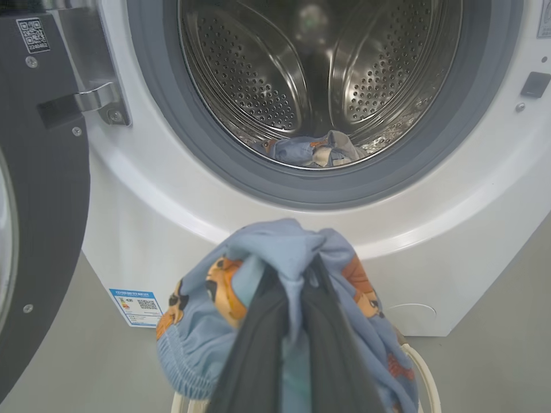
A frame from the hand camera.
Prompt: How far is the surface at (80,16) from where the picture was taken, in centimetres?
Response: 22.7 centimetres

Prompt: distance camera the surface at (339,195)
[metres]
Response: 0.306 metres

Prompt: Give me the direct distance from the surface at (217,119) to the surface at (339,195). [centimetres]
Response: 17.1 centimetres

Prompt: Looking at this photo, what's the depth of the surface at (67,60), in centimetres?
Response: 21.8 centimetres

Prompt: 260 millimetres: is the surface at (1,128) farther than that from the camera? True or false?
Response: False

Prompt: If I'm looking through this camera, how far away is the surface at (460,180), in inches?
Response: 10.9 inches

